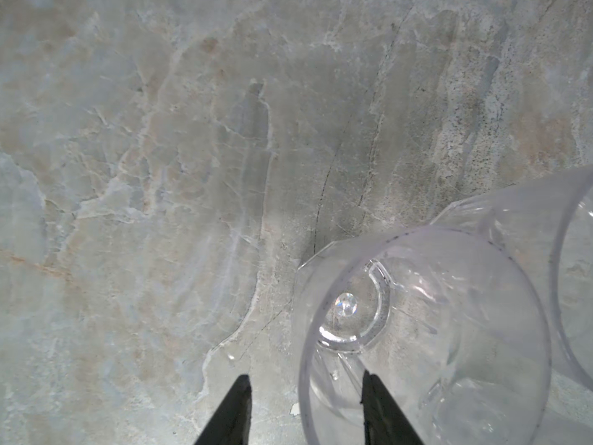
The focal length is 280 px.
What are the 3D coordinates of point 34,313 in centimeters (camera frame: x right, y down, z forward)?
(-13.1, 4.3, 14.5)

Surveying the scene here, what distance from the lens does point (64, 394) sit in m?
0.146

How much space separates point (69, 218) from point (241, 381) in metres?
0.125

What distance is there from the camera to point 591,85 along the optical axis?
20.4 centimetres

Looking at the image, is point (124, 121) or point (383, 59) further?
point (383, 59)

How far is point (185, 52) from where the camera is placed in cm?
15.8

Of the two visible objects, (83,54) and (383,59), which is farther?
(383,59)

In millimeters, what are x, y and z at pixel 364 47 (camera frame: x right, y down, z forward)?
(42, -100, 176)

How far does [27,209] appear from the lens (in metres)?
0.145

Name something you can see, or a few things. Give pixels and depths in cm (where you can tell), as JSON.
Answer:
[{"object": "clear glass", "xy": [436, 329]}, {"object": "desk", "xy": [110, 199], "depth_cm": 15.1}]

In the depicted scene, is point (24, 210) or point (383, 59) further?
point (383, 59)

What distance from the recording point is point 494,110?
190 millimetres

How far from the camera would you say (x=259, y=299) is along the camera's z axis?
163mm

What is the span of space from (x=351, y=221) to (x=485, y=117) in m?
0.115

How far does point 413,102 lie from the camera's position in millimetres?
180

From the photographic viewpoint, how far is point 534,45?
196mm

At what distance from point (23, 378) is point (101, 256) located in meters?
0.066

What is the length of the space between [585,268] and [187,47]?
0.987 feet
